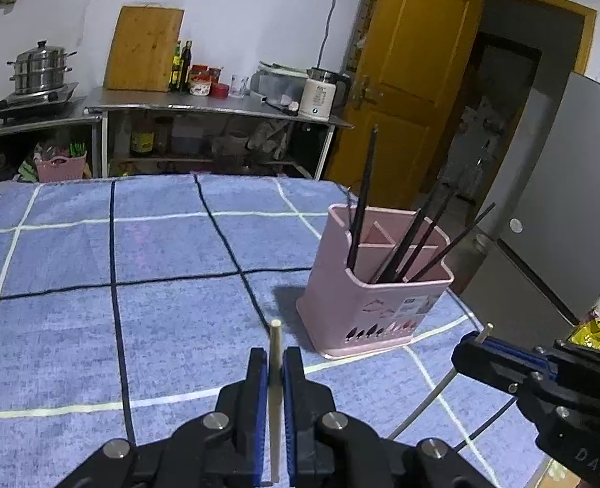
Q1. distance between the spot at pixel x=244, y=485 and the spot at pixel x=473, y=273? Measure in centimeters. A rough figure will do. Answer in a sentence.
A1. The straight-line distance between the spot at pixel x=244, y=485 and the spot at pixel x=473, y=273 is 252 centimeters.

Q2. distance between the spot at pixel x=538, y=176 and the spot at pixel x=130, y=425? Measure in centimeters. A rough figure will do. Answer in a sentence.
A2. The straight-line distance between the spot at pixel x=538, y=176 and the spot at pixel x=130, y=425 is 132 centimeters.

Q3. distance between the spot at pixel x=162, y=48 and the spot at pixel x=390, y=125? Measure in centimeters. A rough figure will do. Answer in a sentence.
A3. The straight-line distance between the spot at pixel x=162, y=48 and the spot at pixel x=390, y=125 is 127 centimeters.

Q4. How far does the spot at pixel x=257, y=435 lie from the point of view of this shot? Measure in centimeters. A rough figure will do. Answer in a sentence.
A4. In camera coordinates, the spot at pixel x=257, y=435 has a depth of 7 centimeters.

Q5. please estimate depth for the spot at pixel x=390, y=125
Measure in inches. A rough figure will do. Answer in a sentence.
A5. In this image, the depth of the spot at pixel x=390, y=125 is roughly 67 inches.

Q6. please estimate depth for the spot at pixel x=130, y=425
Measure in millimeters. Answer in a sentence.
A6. The distance from the camera to the spot at pixel x=130, y=425 is 215 millimeters.

